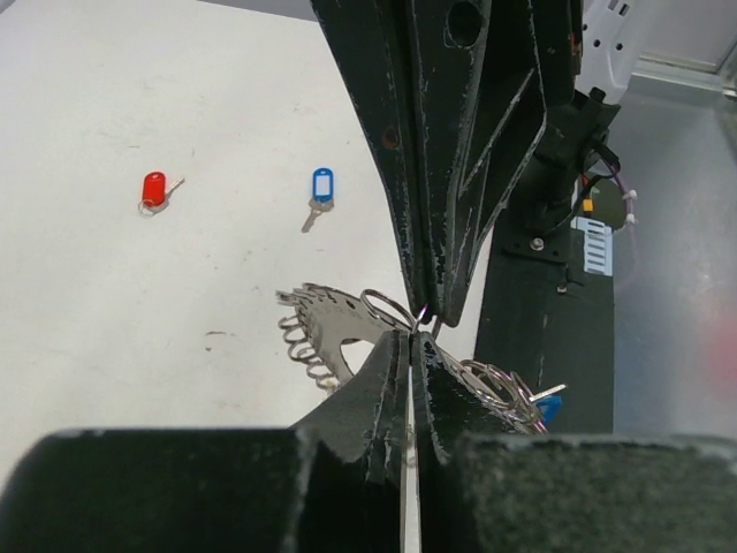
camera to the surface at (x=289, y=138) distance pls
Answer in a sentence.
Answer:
In this image, the depth of the surface at (x=289, y=138) is roughly 58.8 centimeters.
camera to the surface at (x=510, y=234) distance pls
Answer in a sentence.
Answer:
In this image, the depth of the surface at (x=510, y=234) is roughly 50.9 centimeters.
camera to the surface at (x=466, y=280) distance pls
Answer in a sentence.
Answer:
In this image, the depth of the surface at (x=466, y=280) is roughly 14.7 centimeters.
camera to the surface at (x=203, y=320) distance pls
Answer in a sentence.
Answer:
In this image, the depth of the surface at (x=203, y=320) is roughly 46.5 centimeters.
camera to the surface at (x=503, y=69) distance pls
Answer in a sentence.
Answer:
In this image, the depth of the surface at (x=503, y=69) is roughly 13.9 centimeters.
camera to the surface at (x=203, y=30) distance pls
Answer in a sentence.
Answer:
In this image, the depth of the surface at (x=203, y=30) is roughly 69.4 centimeters.
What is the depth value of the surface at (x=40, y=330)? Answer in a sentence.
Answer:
From the lens, the surface at (x=40, y=330) is about 46.2 centimeters away.
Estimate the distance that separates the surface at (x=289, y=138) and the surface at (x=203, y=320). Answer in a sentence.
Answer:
As the crow flies, the surface at (x=289, y=138) to the surface at (x=203, y=320) is 24.0 centimeters.
